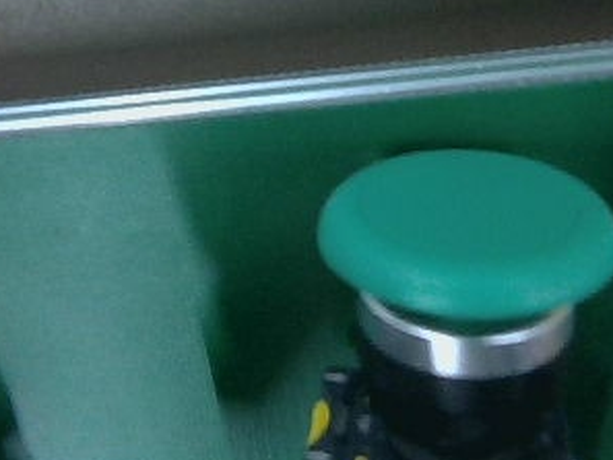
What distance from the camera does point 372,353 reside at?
133 mm

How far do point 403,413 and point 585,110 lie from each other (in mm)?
52

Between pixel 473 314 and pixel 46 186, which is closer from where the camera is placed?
pixel 473 314

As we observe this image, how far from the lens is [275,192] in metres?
0.151

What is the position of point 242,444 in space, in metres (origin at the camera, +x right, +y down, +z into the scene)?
(-0.011, 0.036, 0.167)

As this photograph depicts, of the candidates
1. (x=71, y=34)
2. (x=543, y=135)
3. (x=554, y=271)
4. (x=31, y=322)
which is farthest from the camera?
(x=71, y=34)

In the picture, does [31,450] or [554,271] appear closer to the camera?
[554,271]

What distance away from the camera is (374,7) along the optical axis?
0.205 meters

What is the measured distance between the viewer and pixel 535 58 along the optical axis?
0.481 feet

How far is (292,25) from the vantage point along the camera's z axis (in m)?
0.209

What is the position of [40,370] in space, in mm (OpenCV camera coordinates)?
(-45, 24, 168)

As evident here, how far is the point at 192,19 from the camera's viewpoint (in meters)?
0.212

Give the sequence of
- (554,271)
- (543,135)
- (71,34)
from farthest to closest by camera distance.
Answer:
(71,34) → (543,135) → (554,271)

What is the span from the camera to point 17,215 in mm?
159

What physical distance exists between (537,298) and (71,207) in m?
0.077

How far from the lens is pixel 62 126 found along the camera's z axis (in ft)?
0.501

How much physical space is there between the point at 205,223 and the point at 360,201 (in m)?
0.031

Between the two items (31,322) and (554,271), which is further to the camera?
(31,322)

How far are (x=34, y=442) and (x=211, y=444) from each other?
1.25 inches

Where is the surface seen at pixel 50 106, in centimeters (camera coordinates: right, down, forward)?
(-4.3, -2.1, 16.3)

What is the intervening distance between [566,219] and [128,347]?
0.077 m

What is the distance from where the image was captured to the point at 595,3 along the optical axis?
0.652 ft

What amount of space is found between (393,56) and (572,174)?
75 millimetres
